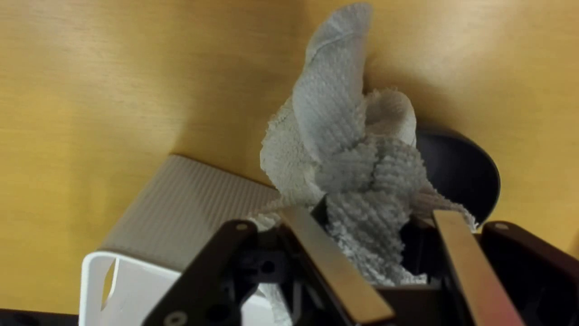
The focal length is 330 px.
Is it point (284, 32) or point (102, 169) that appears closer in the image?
point (284, 32)

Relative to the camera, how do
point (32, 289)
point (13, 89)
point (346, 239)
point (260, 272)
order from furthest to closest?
point (32, 289) → point (13, 89) → point (346, 239) → point (260, 272)

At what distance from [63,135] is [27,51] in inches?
4.15

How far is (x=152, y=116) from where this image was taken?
15.15 inches

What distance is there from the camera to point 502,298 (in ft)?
0.257

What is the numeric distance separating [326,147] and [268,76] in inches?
8.53

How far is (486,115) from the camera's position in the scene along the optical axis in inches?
13.71

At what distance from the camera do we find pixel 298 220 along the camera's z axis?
0.117 m

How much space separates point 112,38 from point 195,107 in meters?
0.103

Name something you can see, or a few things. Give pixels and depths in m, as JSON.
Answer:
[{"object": "cloth", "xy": [334, 104], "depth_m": 0.146}]

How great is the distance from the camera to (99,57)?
13.57 inches

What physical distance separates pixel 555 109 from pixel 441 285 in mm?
344

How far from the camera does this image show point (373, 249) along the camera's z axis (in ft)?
0.398

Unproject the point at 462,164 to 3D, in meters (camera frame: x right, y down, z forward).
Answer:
(0.179, 0.000, 0.347)

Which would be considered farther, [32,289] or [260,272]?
[32,289]

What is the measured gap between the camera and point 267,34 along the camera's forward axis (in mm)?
316

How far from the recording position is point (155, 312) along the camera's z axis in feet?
0.264

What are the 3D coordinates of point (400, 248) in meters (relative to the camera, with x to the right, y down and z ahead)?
(0.042, 0.033, 0.130)
